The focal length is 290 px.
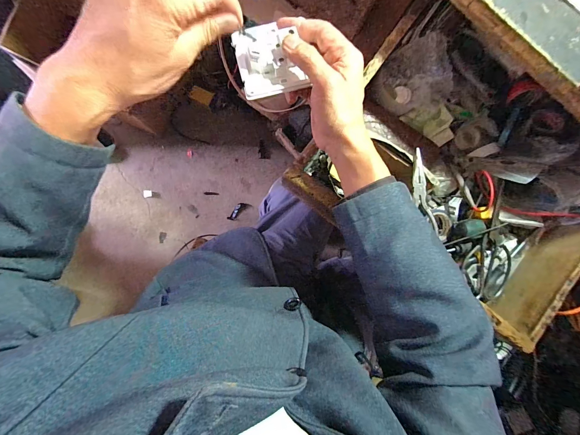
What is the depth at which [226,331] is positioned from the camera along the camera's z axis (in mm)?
260

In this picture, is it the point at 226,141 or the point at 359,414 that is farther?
the point at 226,141

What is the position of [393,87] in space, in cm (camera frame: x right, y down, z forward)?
(14.6, -18.5, 41.7)

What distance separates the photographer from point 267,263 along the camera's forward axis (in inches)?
19.90

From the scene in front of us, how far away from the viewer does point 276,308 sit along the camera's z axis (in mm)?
376

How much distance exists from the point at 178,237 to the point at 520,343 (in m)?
0.930

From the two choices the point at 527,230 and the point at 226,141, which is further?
the point at 226,141

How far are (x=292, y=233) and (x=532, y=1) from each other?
0.424 m

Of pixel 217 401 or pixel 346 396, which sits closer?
pixel 217 401

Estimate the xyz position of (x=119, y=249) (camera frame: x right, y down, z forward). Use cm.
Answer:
(-56.5, 10.5, 97.6)

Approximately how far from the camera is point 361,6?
40.0cm

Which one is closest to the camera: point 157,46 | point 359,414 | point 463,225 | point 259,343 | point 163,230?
point 157,46

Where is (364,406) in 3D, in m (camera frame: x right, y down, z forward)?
(0.060, 0.152, 0.236)

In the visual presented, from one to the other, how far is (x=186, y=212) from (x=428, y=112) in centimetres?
82.9

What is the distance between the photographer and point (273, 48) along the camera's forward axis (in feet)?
0.982

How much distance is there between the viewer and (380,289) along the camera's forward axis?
1.035ft

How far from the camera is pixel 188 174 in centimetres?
104.5

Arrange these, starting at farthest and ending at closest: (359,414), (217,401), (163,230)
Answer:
(163,230)
(359,414)
(217,401)

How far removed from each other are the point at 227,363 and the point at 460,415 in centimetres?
20.0

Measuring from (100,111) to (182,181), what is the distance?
0.857 metres

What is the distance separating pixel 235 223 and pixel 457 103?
30.46 inches

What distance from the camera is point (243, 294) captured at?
385 millimetres

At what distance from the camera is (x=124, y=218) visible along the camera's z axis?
990mm
